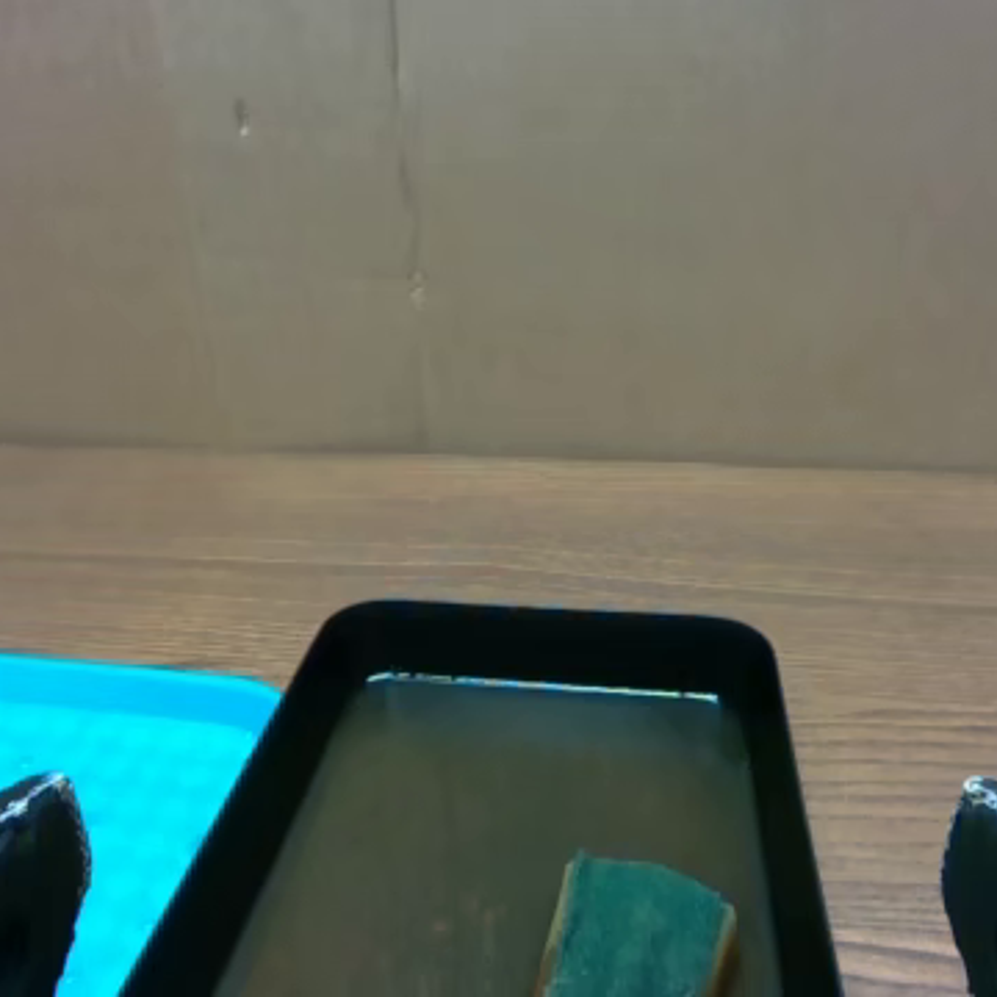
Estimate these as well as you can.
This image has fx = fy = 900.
Q: Left or right: where is the sponge relative to the jaws?
A: right
Q: Give me the side offset to the black tray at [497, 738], measured from the fingertips. Give it in cm.
A: left: 0.7 centimeters
Q: Find the distance between the sponge and the camera. Give it in cm.
A: 25.3 centimeters
